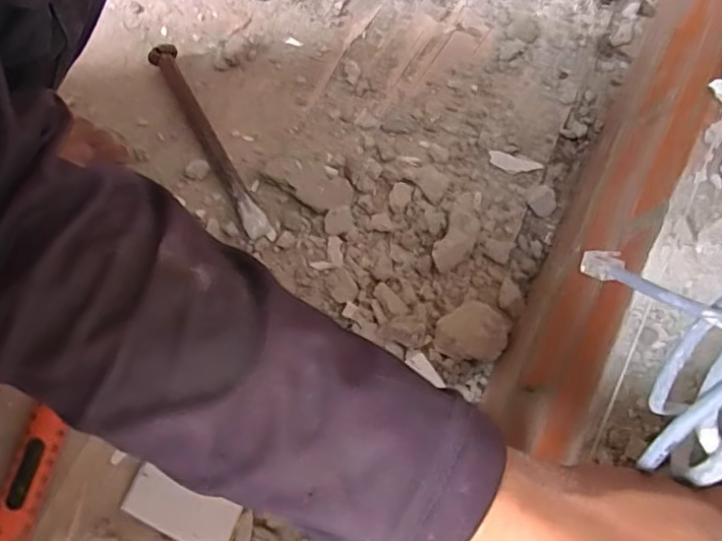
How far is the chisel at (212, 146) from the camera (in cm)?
53.8
